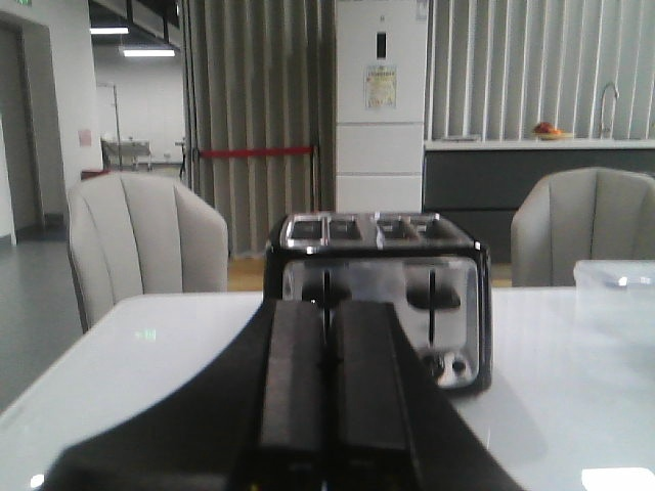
<question>Find the depth of pixel column 576, row 206. Use metres.</question>
<answer>1.711 meters</answer>
<question>Report the point-to-point distance between pixel column 576, row 206 and pixel column 629, row 325. Use metres.</question>
<answer>1.024 meters</answer>
<question>What is the depth separation between pixel column 49, row 430 and pixel column 95, row 277, the farther of the two in metres?</question>
<answer>0.821 meters</answer>
<question>Between pixel column 238, row 461 and pixel column 521, row 325, how much farther out is the latter in metres?</question>
<answer>0.724 meters</answer>
<question>Which one is more in the foreground, pixel column 629, row 325 or pixel column 170, row 233?</question>
<answer>pixel column 629, row 325</answer>
